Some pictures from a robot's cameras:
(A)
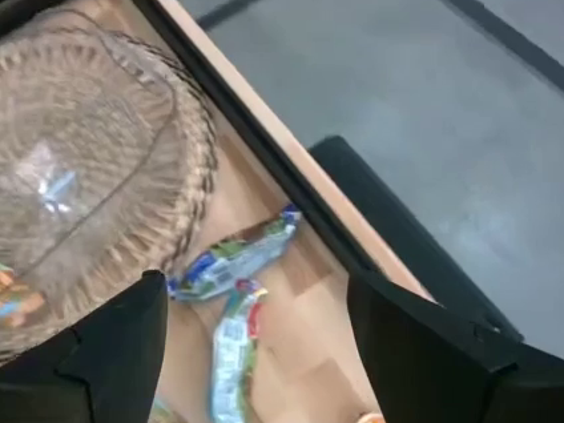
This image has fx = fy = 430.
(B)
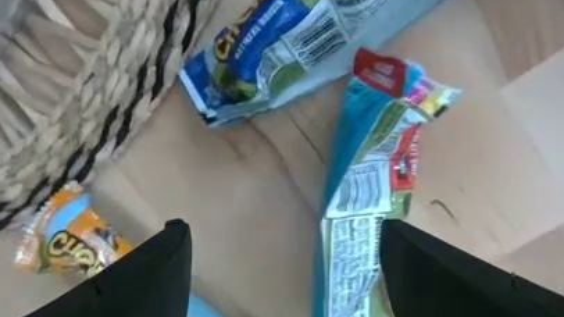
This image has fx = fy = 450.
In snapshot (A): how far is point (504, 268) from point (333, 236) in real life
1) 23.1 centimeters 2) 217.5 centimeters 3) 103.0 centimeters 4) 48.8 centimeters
3) 103.0 centimeters
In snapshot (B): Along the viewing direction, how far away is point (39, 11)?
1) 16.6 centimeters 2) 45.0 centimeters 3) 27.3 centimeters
1) 16.6 centimeters
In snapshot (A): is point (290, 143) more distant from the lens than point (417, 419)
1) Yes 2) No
1) Yes
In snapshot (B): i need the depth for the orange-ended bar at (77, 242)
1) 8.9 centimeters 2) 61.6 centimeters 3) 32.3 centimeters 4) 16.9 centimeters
4) 16.9 centimeters
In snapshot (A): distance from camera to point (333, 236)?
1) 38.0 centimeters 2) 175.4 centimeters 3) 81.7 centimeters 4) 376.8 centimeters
1) 38.0 centimeters
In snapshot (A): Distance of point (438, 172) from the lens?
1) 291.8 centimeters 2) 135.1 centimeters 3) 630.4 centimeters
2) 135.1 centimeters
